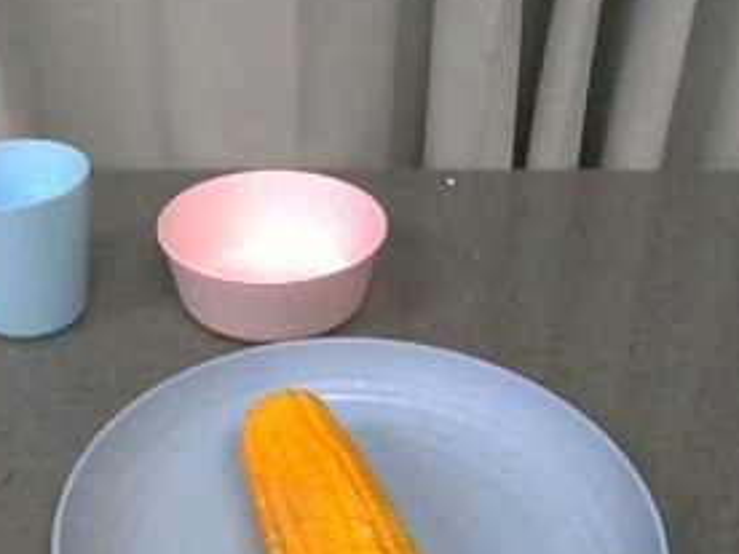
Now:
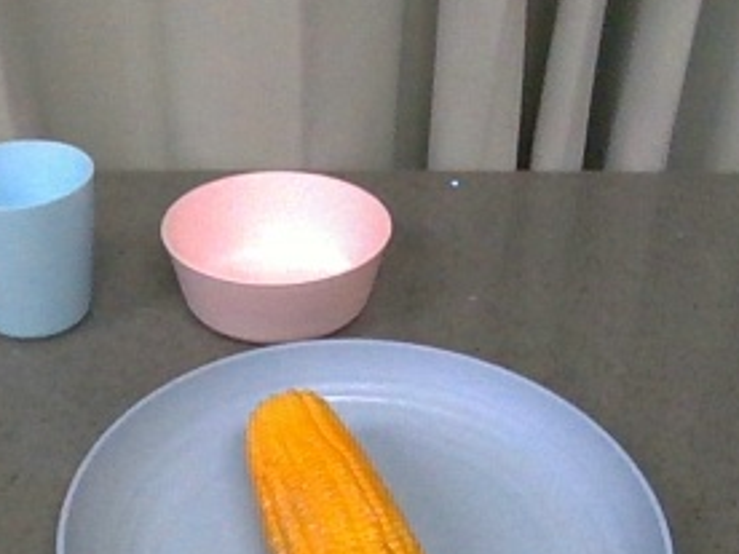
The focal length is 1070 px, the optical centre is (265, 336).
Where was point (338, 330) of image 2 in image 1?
[334, 328]
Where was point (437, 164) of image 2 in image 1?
[433, 162]
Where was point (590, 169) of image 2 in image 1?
[586, 167]
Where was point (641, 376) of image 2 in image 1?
[637, 373]
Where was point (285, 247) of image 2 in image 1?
[281, 246]
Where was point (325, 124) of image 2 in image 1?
[320, 123]
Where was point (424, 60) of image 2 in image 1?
[420, 58]
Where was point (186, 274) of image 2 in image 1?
[181, 273]
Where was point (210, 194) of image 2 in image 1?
[205, 192]
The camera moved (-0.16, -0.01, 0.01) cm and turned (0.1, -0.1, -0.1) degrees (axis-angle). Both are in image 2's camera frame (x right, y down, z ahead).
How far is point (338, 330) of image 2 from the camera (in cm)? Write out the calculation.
In image 1: (334, 328)
Lens distortion: small
With the camera's turn undone = (334, 328) rotated by (-0.1, 0.1, 0.1) degrees = (336, 330)
Disparity in x = 336 - 338 = -2 px, too small to triangulate
Depth by eye ≈ 56.2 cm
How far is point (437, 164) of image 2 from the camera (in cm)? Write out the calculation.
In image 1: (433, 162)
Lens distortion: small
With the camera's turn undone = (433, 162) rotated by (-0.1, 0.1, 0.1) degrees = (435, 164)
Disparity in x = 435 - 437 = -2 px, too small to triangulate
Depth by eye ≈ 73.8 cm
